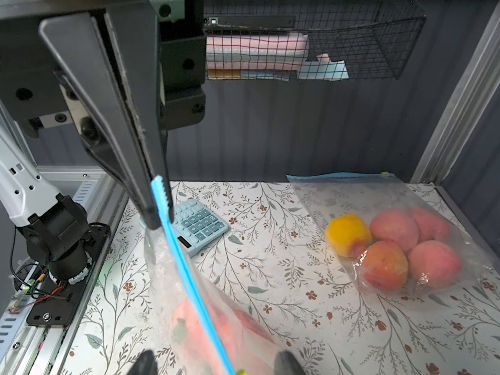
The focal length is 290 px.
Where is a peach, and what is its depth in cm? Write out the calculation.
Position in the image: (384, 265)
Opposite edges: (373, 285), (398, 245)
Size in the image = √((398 - 373)² + (285 - 245)²) = 47 px
True size ≈ 7.2 cm
Distance from the camera = focal length · true size / size in the image = 290 · 7.2 / 47 = 44.4 cm
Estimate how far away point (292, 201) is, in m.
0.651
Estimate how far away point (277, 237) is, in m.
0.576
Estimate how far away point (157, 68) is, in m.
0.104
